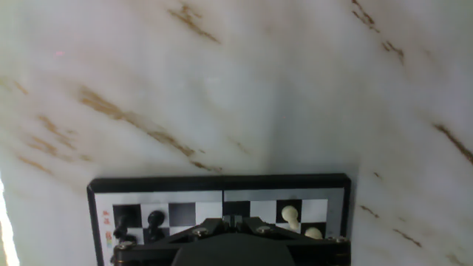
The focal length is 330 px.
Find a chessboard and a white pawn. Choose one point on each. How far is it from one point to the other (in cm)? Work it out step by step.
Chessboard: at (191, 199), depth ≈ 27.1 cm
White pawn: at (290, 213), depth ≈ 27.5 cm
Gap across the image ≈ 8.2 cm
Depth gap = 27.5 - 27.1 = 0.4 cm
Distance = sqrt(gap across the image^2 + depth gap^2) = sqrt(8.2^2 + 0.4^2) = 8.2 cm
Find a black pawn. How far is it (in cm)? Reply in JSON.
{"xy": [157, 216], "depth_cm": 26.9}
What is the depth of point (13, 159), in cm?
26.7
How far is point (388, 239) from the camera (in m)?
0.313
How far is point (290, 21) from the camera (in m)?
0.251
